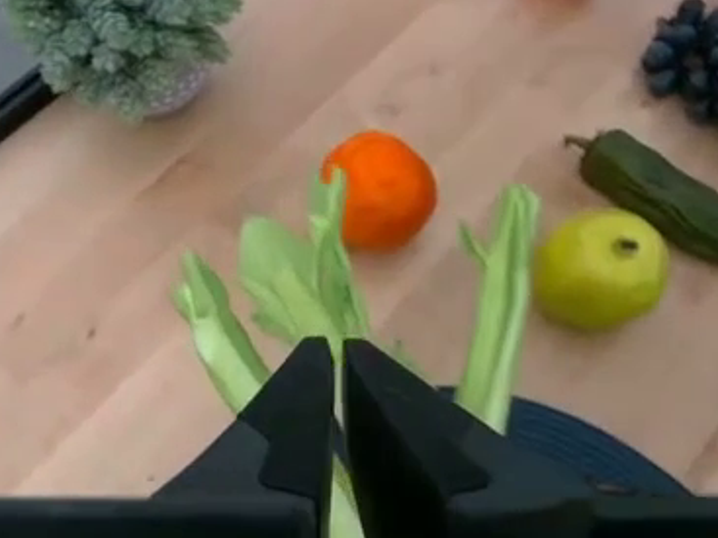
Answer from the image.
The spot at pixel [10, 409] sits 37.2 cm from the camera.
The z-distance from the camera to the spot at pixel [4, 98] is 43.5 cm.
From the lens, the spot at pixel [513, 261] is about 25.7 cm away.
The real-world distance between the spot at pixel [122, 151] and the spot at pixel [157, 337] is approximately 14.7 cm.
From the lens, the spot at pixel [157, 337] is about 39.8 cm away.
The distance from the camera to the spot at pixel [122, 151] is 44.8 cm.
The vector from the spot at pixel [513, 261] to the spot at pixel [429, 355] has a length of 16.2 cm.
The spot at pixel [300, 124] sits 46.7 cm from the camera.
